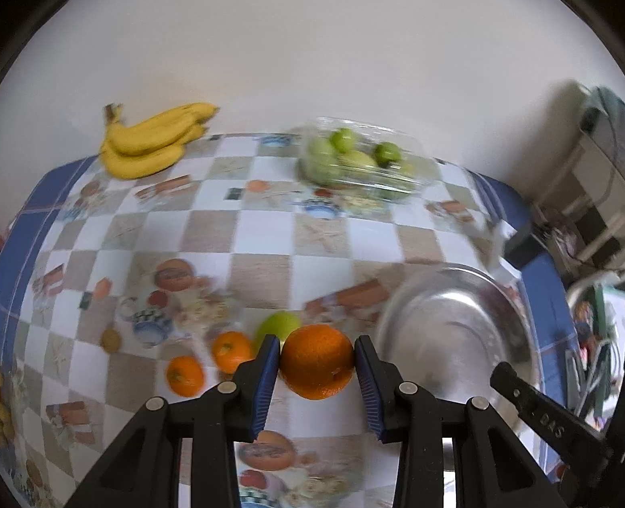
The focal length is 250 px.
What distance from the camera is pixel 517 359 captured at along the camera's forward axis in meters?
0.214

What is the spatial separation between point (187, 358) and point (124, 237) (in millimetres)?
199

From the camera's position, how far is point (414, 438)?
4.6cm

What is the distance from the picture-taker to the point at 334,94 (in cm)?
35.6

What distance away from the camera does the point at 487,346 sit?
23.6 cm

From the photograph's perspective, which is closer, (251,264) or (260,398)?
(260,398)

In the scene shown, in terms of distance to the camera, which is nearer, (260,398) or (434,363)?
(260,398)

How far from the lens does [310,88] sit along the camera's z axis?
0.347 m

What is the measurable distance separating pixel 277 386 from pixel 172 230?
0.221 meters

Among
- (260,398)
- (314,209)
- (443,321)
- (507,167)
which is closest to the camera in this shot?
(260,398)

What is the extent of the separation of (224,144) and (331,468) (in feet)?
1.562

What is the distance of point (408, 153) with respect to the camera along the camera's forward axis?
1.220 ft

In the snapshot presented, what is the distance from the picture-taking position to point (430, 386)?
208 millimetres

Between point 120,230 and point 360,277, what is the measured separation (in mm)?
323

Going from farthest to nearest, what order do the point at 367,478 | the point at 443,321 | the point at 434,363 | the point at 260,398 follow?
the point at 443,321
the point at 434,363
the point at 367,478
the point at 260,398

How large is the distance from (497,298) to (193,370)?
351 millimetres

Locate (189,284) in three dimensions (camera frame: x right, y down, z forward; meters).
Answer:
(-0.132, 0.030, 0.239)

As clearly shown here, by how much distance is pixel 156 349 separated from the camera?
19.7cm

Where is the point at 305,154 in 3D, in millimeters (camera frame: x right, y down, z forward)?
(-9, -135, 316)

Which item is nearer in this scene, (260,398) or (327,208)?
(260,398)

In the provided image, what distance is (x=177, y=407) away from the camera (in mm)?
60

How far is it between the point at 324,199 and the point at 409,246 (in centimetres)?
12.8

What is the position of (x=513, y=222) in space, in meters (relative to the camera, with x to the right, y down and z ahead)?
(0.417, -0.076, 0.385)
